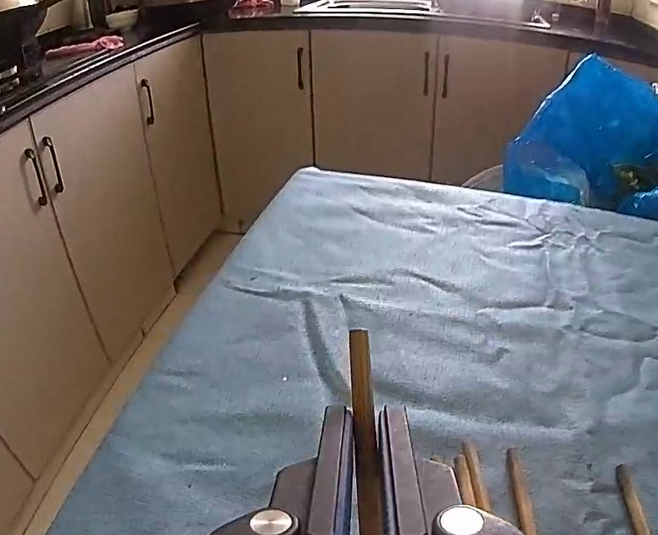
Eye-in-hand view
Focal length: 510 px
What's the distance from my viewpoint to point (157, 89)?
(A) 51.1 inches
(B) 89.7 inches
A
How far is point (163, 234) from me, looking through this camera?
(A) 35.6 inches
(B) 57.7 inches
B
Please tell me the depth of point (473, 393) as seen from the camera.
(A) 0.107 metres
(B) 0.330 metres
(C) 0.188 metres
B
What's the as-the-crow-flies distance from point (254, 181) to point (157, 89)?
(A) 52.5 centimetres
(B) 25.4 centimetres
A
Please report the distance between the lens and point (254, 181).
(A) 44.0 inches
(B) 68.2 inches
B
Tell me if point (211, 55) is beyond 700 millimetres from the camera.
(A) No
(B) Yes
B
